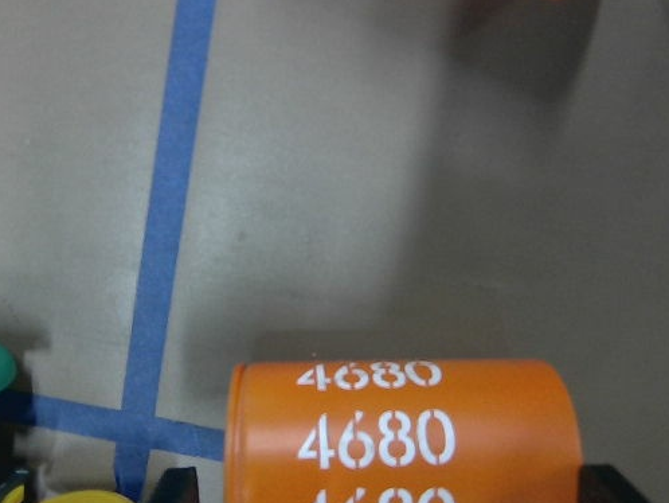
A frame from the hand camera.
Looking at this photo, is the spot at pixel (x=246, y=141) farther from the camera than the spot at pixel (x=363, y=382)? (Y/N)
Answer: Y
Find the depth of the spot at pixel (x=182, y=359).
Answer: approximately 18.1 cm
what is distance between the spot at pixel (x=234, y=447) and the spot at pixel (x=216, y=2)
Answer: approximately 11.3 cm
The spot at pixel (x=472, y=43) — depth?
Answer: approximately 16.7 cm
